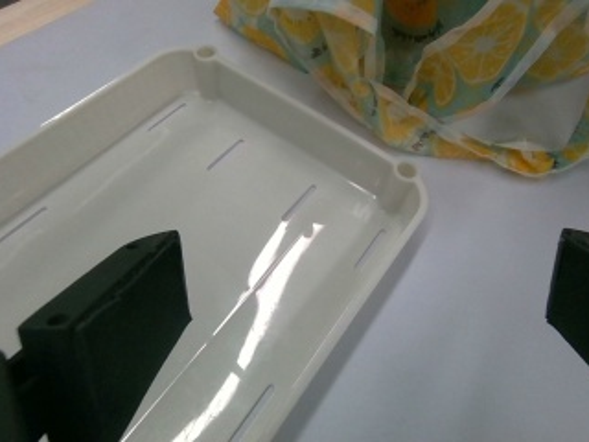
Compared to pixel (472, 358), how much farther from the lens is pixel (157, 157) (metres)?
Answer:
0.060
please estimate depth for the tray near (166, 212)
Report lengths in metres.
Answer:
0.260
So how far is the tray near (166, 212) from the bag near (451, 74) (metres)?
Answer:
0.207
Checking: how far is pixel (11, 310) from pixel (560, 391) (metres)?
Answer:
0.306
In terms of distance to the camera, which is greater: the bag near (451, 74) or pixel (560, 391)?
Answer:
bag near (451, 74)
